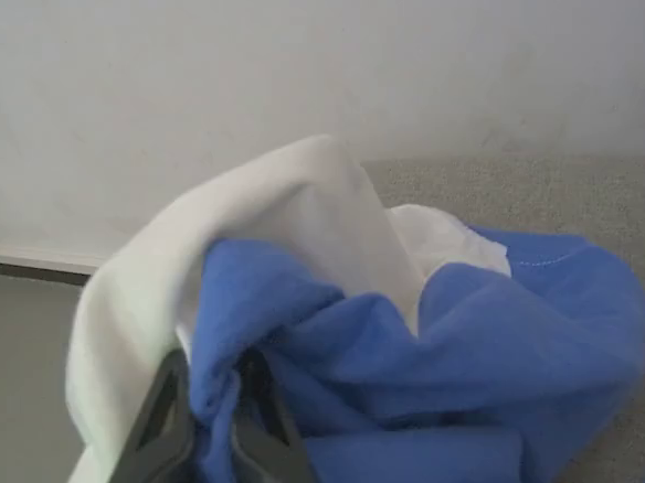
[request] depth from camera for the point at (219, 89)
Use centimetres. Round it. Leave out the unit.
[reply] 49
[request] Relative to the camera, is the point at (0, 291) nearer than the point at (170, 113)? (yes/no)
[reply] No.
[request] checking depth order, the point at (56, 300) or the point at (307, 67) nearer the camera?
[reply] point at (307, 67)
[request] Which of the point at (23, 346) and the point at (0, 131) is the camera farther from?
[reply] point at (23, 346)
